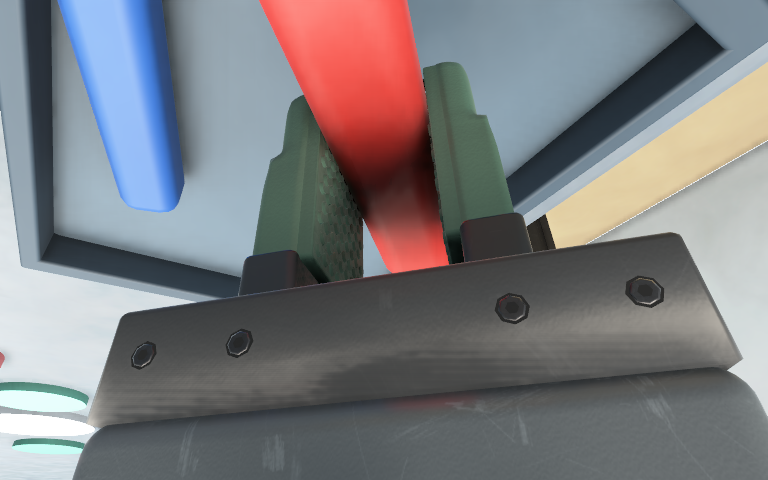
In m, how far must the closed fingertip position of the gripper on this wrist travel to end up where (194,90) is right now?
0.10

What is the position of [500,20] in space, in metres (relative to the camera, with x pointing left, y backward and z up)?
(-0.043, -0.160, 0.081)

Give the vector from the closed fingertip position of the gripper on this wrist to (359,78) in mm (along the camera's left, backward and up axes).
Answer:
(6, 42, 0)

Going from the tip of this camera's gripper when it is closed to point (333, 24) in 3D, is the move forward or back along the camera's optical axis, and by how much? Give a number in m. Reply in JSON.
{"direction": "back", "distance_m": 0.051}

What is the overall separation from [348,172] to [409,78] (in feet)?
0.10

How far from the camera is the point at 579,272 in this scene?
63mm

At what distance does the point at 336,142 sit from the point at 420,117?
20 mm

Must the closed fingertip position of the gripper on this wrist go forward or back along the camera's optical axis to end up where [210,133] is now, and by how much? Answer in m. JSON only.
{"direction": "forward", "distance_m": 0.073}

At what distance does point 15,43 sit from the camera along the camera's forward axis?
0.14m

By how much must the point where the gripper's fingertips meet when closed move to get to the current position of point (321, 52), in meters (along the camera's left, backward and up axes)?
(0.013, 0.047, 0.003)

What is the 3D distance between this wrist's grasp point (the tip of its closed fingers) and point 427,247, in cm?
3.8

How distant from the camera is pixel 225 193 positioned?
23.5 cm

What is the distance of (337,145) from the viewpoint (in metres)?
0.10

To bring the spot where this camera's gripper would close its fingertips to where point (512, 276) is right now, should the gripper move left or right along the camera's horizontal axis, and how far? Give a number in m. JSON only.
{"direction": "right", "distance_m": 0.018}

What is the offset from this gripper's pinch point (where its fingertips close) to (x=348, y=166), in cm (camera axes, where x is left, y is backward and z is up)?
(1.0, 2.0, -1.4)

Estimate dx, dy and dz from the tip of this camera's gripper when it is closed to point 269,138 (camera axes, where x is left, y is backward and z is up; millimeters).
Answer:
(55, -77, 16)

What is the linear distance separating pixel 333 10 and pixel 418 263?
88 mm

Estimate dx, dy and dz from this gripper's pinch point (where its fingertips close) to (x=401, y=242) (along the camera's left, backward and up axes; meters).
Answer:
(-0.004, -0.007, -0.033)

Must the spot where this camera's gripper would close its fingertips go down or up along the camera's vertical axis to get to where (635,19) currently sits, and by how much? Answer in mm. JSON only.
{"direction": "up", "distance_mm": 51}

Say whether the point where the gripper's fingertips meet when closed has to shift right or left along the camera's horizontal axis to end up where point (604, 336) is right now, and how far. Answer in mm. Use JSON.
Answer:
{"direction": "right", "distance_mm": 28}
